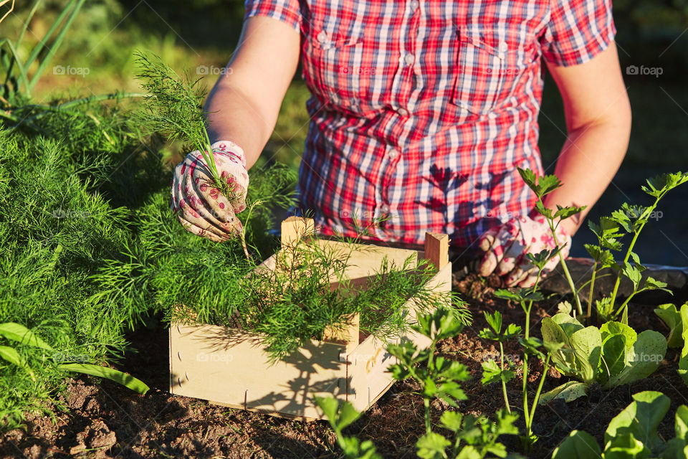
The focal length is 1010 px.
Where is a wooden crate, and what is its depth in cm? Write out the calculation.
Position in the image: (312, 363)
Opposite edges: (174, 394), (449, 284)
Apparent span = √((449 - 174)² + (394 - 284)²) = 296 px
Real span ≈ 34.5 cm
Depth = focal length × real span / apparent span = 1010 × 34.5 / 296 = 117.7 cm
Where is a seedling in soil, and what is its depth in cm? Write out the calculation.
Position in the image: (529, 341)
Opposite edges: (524, 449), (552, 182)
Apparent span = √((552 - 524)² + (449 - 182)²) = 268 px
Real span ≈ 29.1 cm
Depth = focal length × real span / apparent span = 1010 × 29.1 / 268 = 109.7 cm
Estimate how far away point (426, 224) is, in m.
1.642
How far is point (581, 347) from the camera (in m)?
1.178
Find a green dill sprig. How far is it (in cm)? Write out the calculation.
Position in the image: (178, 108)
Opposite edges: (137, 51), (231, 196)
Apparent span = √((231 - 137)² + (196 - 51)²) = 173 px
Real span ≈ 19.9 cm
Depth = focal length × real span / apparent span = 1010 × 19.9 / 173 = 116.2 cm
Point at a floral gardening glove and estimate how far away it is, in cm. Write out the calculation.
Position in the image: (208, 196)
Opposite edges: (203, 237), (220, 141)
Apparent span = √((220 - 203)² + (237 - 141)²) = 97 px
Real span ≈ 11.3 cm
Depth = focal length × real span / apparent span = 1010 × 11.3 / 97 = 117.7 cm
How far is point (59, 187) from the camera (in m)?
1.267
